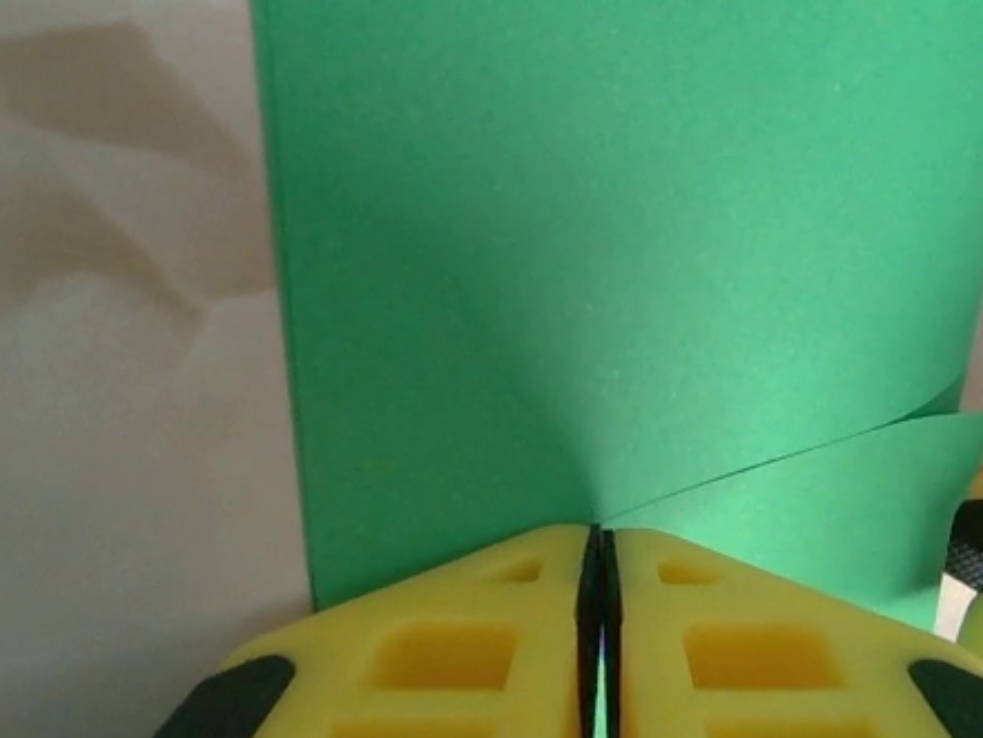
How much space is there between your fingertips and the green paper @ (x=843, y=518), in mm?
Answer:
About 47 mm straight-line.
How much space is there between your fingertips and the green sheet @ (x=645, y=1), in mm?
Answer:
About 59 mm straight-line.
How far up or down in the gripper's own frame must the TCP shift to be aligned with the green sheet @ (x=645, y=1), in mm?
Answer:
It's 57 mm up.
